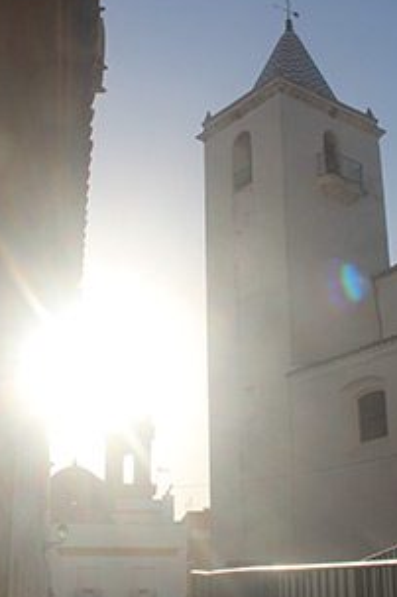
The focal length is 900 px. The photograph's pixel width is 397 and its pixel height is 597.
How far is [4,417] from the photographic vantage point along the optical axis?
31.7 feet

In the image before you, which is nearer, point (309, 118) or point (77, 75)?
point (77, 75)

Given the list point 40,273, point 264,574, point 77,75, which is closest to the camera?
point 77,75

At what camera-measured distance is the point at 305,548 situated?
73.7ft

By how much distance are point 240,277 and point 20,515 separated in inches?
549

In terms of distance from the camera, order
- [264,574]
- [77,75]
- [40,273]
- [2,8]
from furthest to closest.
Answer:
[264,574], [40,273], [77,75], [2,8]

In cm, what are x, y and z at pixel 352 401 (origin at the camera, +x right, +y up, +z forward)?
(384, -257, 2231)

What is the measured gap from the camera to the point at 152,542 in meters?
43.5

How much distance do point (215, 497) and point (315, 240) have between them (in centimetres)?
830

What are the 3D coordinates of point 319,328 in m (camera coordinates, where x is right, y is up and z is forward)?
(3.56, -0.90, 26.44)

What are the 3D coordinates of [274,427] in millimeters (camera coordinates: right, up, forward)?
(2083, -3535, 24698)

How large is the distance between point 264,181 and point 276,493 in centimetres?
985

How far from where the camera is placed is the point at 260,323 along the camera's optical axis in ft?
87.8

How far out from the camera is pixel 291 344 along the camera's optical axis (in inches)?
1005

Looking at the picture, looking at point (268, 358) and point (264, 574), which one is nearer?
point (264, 574)

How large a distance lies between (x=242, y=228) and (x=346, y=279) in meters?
3.65

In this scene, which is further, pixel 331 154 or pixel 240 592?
pixel 331 154

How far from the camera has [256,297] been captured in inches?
1073

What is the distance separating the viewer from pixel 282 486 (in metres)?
23.9

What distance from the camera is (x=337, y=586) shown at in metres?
5.28

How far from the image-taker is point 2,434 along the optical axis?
994 centimetres

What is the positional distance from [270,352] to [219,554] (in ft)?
19.6

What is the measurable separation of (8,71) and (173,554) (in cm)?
4244
